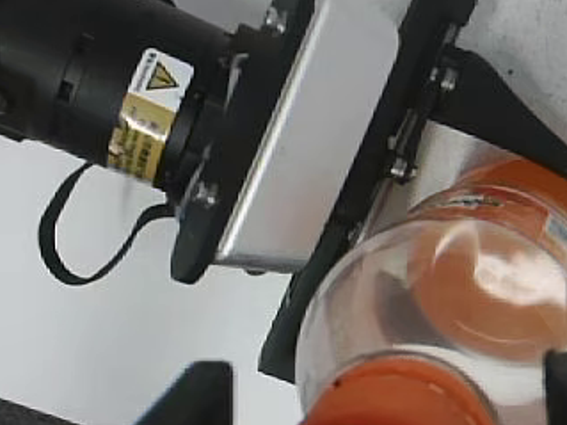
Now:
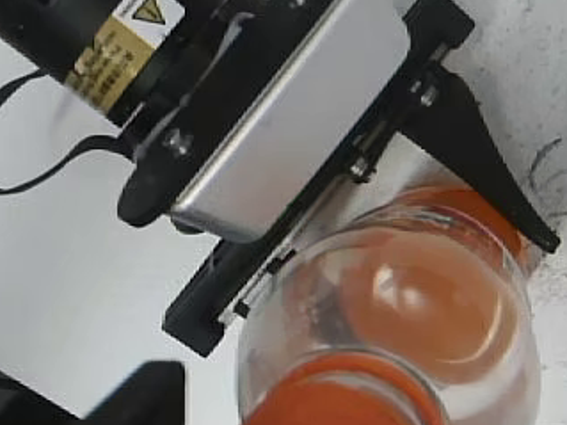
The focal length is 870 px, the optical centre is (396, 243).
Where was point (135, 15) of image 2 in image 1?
[149, 85]
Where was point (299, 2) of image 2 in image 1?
[281, 30]
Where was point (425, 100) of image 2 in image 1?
[447, 84]
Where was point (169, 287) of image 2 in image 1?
[261, 331]
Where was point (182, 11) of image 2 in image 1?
[190, 69]
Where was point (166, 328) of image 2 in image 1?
[261, 368]
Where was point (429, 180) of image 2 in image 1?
[482, 160]
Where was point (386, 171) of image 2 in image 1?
[439, 163]
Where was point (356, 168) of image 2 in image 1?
[395, 169]
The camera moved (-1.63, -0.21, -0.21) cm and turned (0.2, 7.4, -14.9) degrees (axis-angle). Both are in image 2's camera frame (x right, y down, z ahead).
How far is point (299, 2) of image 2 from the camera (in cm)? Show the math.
In image 1: (281, 30)
Lens distortion: small
Corrected for the turn = (281, 30) rotated by (-0.2, -7.4, 14.9) degrees = (226, -9)
Disparity in x = 226 - 299 = -73 px
Pixels from centre = 226 - 396 = -170 px
Depth = (focal length * move right - pixels from centre * move ahead) / disparity = (870 * (-1.63) - (-170) * (-0.21)) / (-73) = (-1418.1 - 35.7) / (-73) = -1453.8 / (-73) = 19.9 cm
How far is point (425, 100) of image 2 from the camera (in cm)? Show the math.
In image 1: (447, 84)
Lens distortion: small
Corrected for the turn = (447, 84) rotated by (-0.2, -7.4, 14.9) degrees = (374, 91)
Disparity in x = 374 - 425 = -51 px
Pixels from centre = 374 - 396 = -22 px
Depth = (focal length * move right - pixels from centre * move ahead) / disparity = (870 * (-1.63) - (-22) * (-0.21)) / (-51) = (-1418.1 - 4.62) / (-51) = -1422.72 / (-51) = 27.9 cm
